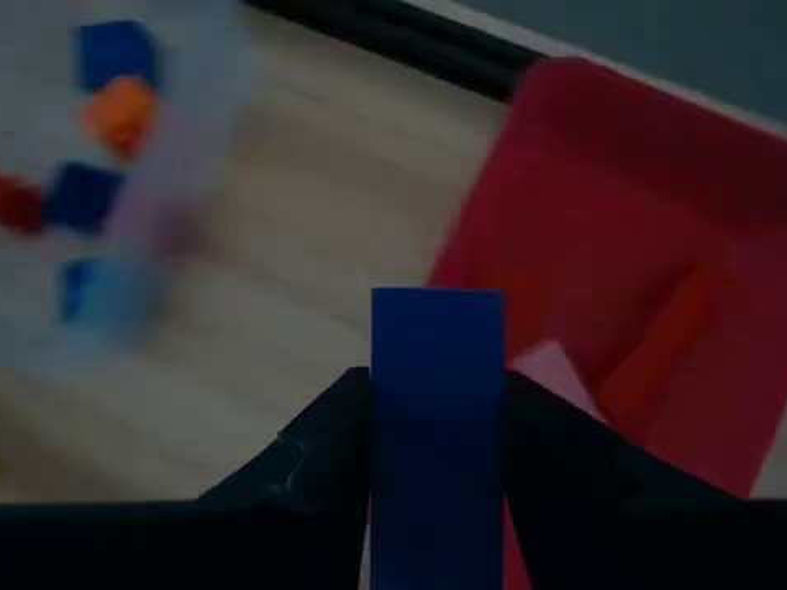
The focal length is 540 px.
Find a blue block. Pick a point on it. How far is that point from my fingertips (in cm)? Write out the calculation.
Where the fingertips would meet: at (439, 388), depth ≈ 10.9 cm
Blue block: at (117, 48), depth ≈ 26.0 cm
Forward = object depth - fingertip depth = 26.0 - 10.9 = 15.1 cm
Right of the fingertips ≈ -14.3 cm
Down from the fingertips ≈ -14.1 cm
Distance = √(forward² + right² + down²) = √(15.1² + (-14.3)² + (-14.1)²) = 25.1 cm
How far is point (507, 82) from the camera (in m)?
0.249
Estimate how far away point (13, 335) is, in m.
0.268
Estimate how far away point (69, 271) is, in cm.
24.7
